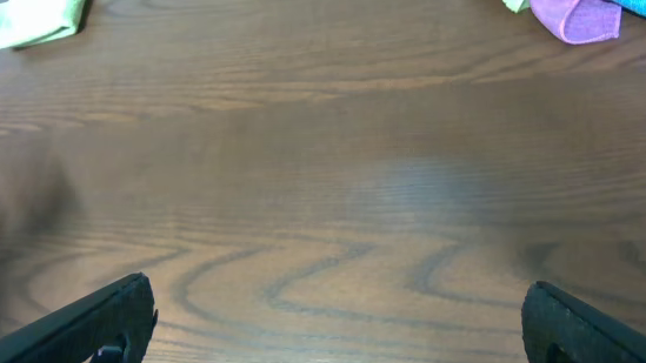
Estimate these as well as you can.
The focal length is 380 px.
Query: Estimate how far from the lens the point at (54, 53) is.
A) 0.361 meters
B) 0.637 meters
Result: B
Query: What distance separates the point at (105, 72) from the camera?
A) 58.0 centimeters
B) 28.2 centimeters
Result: A
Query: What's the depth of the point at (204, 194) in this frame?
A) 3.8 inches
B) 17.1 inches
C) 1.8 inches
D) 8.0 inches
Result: B
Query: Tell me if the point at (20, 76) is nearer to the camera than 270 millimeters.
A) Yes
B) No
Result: B
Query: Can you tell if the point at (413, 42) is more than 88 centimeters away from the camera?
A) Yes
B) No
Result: B
